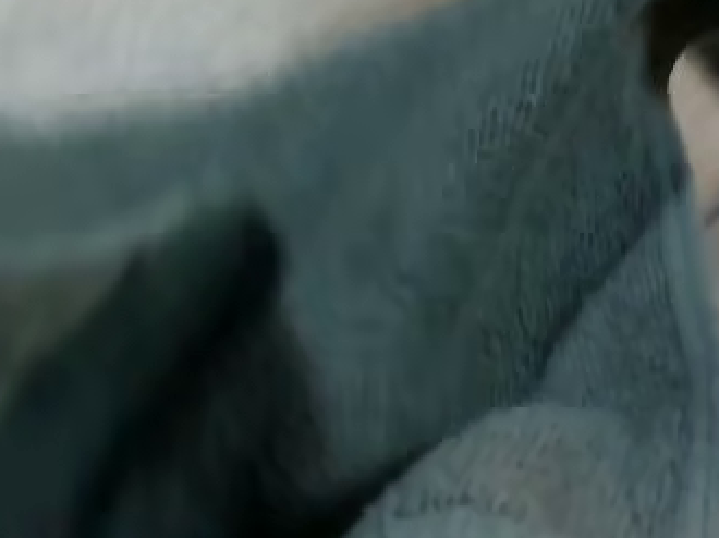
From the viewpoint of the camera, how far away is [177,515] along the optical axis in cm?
21.4

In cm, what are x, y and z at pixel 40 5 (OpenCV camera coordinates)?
(-8.6, -7.1, 36.5)

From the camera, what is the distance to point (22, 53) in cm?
35.7

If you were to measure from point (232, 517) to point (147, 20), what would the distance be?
0.206 metres

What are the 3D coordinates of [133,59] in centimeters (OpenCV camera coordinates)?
(-6.2, -5.8, 37.3)

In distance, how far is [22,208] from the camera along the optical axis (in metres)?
0.231

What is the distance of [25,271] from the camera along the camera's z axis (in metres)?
0.218

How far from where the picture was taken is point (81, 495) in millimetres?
212

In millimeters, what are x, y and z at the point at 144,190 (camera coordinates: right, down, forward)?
(-37, -14, 233)

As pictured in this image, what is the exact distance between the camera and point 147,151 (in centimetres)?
24.2

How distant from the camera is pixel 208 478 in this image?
21.2 cm

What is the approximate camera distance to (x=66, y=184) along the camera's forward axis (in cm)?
24.2

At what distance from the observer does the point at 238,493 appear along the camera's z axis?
21.1cm
